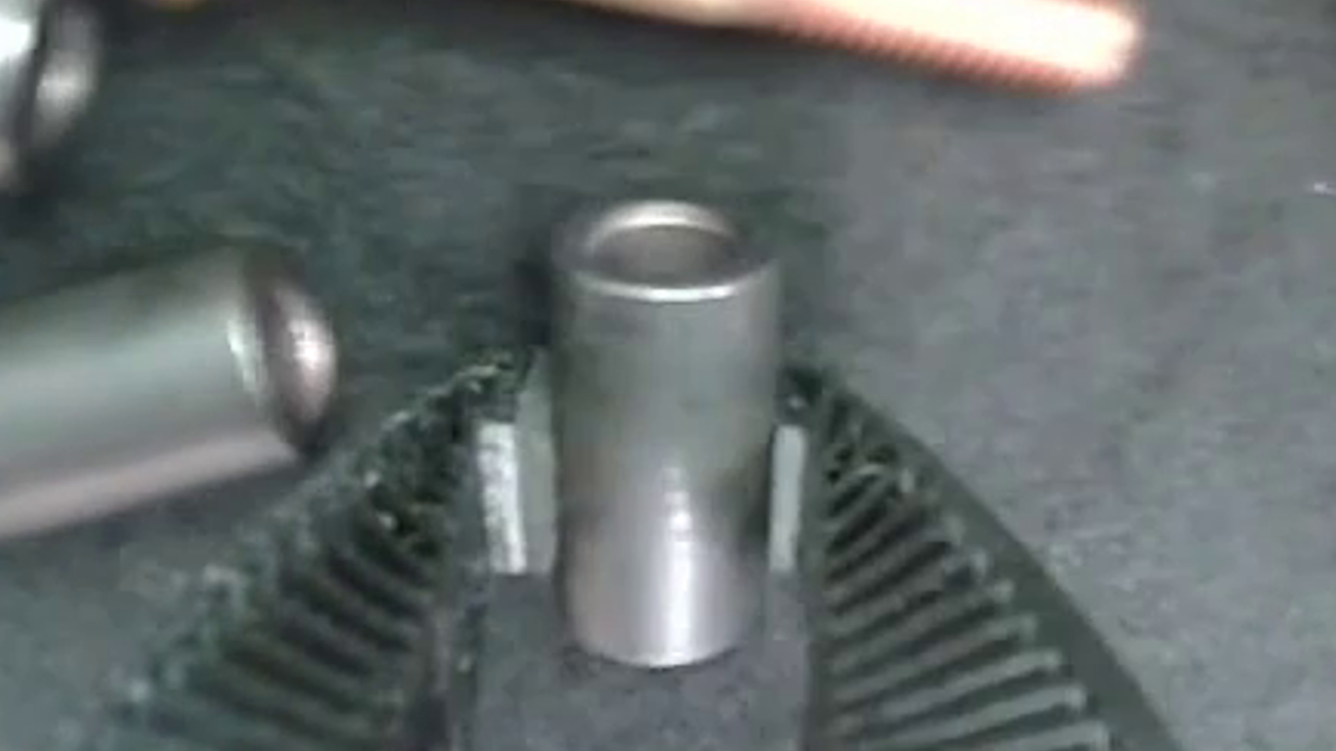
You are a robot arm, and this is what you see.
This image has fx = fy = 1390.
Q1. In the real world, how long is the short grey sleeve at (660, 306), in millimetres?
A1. 41 mm

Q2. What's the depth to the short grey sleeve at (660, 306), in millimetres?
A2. 111 mm

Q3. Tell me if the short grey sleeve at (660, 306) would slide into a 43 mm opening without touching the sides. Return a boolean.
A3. true

